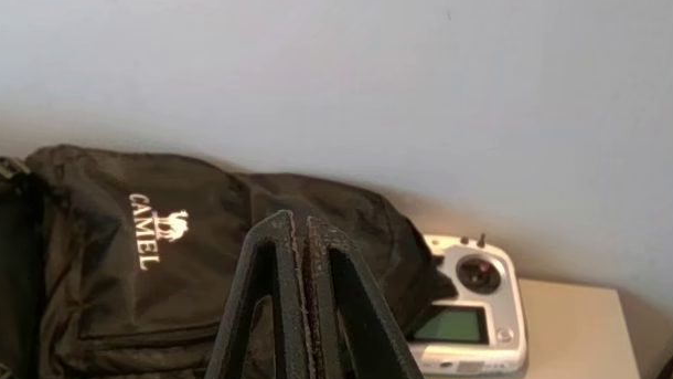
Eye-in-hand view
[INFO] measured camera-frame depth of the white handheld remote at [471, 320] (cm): 73.4
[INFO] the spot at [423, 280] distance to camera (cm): 69.7
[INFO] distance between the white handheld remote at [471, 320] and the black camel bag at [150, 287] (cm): 32.3
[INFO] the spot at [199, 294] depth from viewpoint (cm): 63.1
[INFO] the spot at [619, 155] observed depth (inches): 29.0
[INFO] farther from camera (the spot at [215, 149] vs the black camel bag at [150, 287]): spot at [215, 149]
